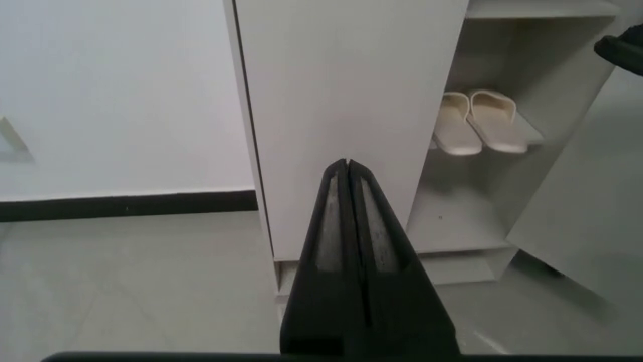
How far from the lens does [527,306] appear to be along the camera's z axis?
2.334 feet

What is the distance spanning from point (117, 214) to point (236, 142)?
390 mm

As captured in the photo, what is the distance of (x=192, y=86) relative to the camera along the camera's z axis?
646 millimetres

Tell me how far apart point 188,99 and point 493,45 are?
0.616m

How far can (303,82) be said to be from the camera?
1.220 ft

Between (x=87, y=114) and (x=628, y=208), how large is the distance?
95.2cm

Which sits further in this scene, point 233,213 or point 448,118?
point 233,213

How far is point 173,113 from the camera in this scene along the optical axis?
0.680 meters

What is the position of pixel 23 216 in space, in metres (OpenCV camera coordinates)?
(-0.744, 0.082, 0.830)

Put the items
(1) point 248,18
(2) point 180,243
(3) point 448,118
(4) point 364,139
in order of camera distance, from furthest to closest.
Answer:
1. (2) point 180,243
2. (3) point 448,118
3. (4) point 364,139
4. (1) point 248,18

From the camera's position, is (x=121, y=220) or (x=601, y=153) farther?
(x=121, y=220)

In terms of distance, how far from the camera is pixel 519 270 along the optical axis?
768 millimetres

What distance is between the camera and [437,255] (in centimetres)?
76.3

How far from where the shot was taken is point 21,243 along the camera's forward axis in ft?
2.626

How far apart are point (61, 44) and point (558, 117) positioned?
847 mm

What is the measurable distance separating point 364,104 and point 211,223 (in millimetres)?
587

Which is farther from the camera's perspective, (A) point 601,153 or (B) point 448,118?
(B) point 448,118

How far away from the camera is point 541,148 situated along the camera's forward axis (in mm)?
559

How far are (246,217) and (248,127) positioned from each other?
0.501 m

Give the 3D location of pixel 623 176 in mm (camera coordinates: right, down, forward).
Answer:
(424, -11, 454)

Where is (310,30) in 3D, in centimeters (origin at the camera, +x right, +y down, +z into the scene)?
(-0.8, -15.6, 33.4)

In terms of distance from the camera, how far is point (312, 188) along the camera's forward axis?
1.589 feet

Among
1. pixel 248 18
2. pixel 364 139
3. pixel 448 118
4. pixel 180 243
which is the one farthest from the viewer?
pixel 180 243
